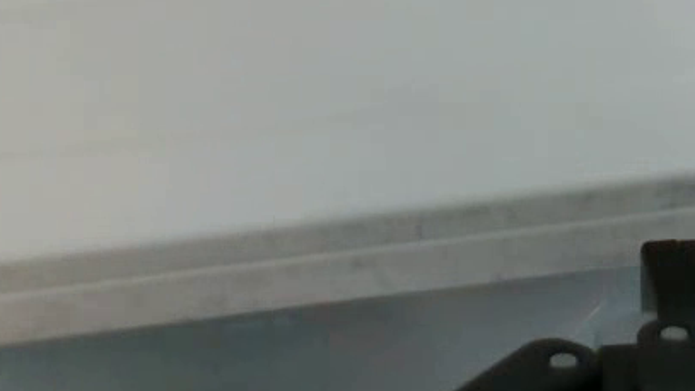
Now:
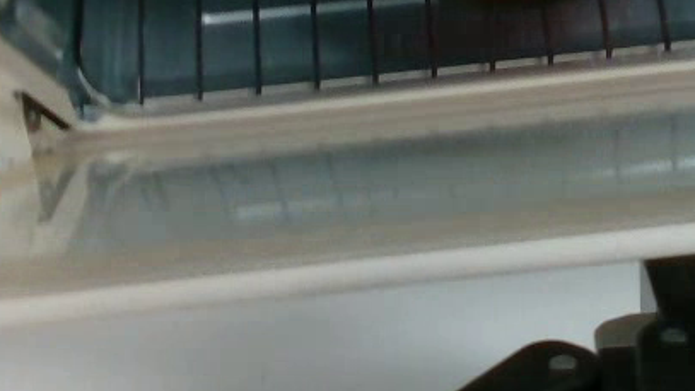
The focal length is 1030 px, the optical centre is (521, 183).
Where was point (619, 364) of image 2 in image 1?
on the gripper
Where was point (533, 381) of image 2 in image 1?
on the gripper
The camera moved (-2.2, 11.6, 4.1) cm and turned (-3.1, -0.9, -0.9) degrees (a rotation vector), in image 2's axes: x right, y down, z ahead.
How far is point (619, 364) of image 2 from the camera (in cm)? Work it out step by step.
Match in image 1: it moves with the camera, so can't triangulate
Depth: about 14.7 cm
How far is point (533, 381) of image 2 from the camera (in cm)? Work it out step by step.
Match in image 1: it moves with the camera, so can't triangulate
Depth: about 13.5 cm
